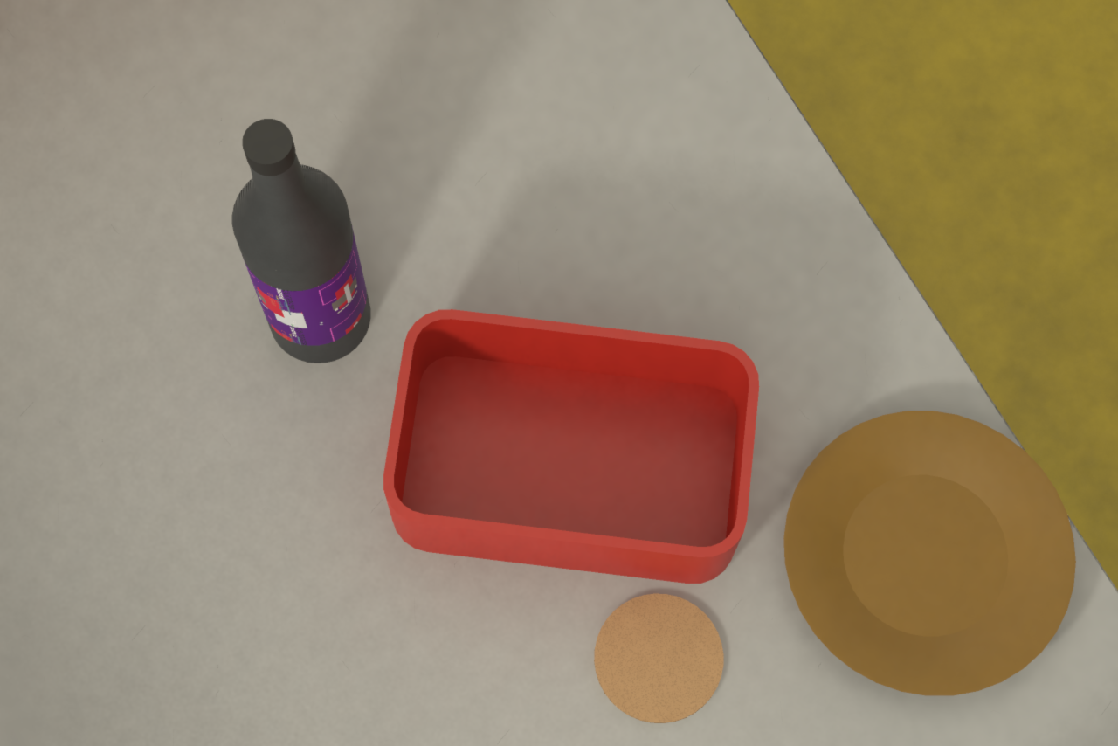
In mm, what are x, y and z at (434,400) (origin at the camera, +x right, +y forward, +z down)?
(-91, 1409, 20)

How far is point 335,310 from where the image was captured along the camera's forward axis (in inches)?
52.49

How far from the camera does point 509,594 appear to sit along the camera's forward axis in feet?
4.49

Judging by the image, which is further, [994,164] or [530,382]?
[994,164]

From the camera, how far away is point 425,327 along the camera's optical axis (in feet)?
4.40

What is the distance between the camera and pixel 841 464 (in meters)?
1.39

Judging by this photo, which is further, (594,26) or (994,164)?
(994,164)

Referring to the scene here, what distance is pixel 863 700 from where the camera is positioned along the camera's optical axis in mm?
1348

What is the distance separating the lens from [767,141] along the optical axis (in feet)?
4.86

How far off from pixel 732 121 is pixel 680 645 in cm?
41.1

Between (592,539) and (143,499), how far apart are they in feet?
1.10

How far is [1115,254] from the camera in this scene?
2.21m

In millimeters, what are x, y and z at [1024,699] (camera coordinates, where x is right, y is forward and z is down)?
(327, 1349, 229)

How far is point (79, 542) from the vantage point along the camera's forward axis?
4.511 feet

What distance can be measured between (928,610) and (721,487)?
0.555ft

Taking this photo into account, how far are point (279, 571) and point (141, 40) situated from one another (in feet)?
1.45

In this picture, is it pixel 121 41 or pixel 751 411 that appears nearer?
pixel 751 411
